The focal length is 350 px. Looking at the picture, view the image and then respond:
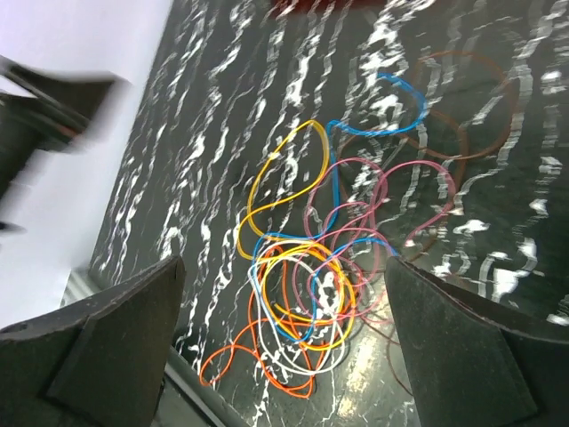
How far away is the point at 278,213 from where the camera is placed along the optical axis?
1.379 feet

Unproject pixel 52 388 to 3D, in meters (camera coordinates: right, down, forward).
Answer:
(-0.045, 0.032, 0.065)

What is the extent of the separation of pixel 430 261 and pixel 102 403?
0.280 meters

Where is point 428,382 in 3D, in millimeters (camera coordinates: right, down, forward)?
(42, 50, 104)

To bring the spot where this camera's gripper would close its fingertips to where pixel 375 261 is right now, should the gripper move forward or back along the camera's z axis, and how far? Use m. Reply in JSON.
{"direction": "forward", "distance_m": 0.187}

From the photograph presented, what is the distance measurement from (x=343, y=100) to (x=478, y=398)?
1.174ft

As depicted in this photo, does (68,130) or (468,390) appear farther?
(68,130)

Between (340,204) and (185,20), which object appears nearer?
(340,204)

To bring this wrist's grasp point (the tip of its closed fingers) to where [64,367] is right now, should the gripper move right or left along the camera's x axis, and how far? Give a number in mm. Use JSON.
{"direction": "left", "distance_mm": 43}

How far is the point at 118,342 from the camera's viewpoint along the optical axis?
0.090 metres

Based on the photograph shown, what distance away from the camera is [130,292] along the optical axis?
10.0 centimetres

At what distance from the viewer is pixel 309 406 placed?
0.352 meters

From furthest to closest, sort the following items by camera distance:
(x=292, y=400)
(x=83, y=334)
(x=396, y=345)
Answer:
(x=292, y=400), (x=396, y=345), (x=83, y=334)

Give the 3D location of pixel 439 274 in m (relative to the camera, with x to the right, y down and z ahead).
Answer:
(0.131, 0.049, 0.298)

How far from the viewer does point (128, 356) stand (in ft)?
0.314

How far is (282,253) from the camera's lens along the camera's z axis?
40.4 cm

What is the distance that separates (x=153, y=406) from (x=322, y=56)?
40.8 cm

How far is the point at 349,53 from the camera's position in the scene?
39.6 centimetres

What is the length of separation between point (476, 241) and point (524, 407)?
0.814 feet

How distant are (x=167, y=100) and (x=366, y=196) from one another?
17.46 inches

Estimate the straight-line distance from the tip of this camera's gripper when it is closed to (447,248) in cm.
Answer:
20.4

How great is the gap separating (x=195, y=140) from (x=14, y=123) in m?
0.245

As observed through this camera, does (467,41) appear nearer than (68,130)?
Yes

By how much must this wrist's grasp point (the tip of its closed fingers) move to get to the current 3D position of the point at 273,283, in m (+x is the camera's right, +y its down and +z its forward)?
(-0.015, 0.058, 0.259)

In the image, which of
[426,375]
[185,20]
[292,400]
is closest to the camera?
[426,375]

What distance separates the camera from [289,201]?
1.356ft

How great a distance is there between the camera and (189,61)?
60.2 centimetres
